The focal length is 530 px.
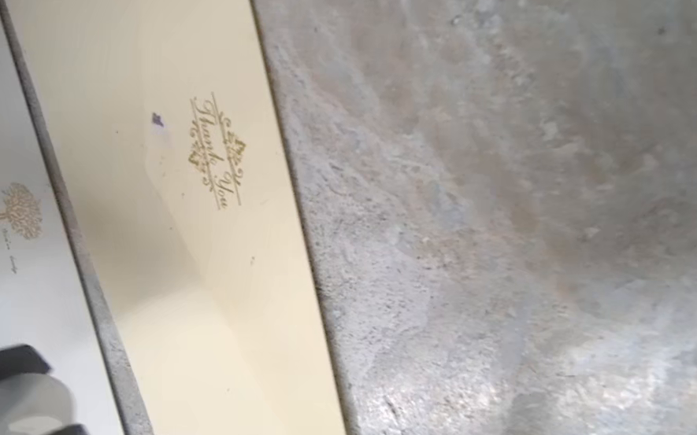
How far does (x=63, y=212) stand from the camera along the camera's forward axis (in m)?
0.24

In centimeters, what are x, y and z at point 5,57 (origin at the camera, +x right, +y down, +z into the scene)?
(-14.5, -6.2, 23.8)

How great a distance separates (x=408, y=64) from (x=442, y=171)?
0.03 metres

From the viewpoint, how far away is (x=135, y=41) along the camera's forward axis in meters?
0.20

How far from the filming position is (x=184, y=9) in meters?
0.18

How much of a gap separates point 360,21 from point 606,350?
0.11 m

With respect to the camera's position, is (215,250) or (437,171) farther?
(215,250)

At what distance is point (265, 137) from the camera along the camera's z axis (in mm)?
178

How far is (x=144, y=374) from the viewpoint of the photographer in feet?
0.77

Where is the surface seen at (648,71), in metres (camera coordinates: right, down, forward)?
(0.070, -0.031, 0.125)

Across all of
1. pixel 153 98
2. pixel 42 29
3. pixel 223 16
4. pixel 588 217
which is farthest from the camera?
pixel 42 29

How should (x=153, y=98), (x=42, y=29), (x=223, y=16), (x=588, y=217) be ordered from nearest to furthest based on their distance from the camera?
(x=588, y=217) → (x=223, y=16) → (x=153, y=98) → (x=42, y=29)

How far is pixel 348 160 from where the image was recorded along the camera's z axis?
0.550ft

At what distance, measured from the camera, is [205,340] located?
21.0cm

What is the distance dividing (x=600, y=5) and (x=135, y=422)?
0.817ft

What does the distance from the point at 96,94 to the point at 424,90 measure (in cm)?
13.2

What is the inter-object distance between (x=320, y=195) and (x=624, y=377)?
104 mm

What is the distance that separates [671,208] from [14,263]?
11.32 inches

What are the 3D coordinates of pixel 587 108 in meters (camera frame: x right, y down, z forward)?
(0.059, -0.024, 0.132)

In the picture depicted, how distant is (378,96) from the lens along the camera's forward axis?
0.522ft

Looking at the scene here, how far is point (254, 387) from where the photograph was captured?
0.669ft

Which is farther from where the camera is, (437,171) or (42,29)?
(42,29)
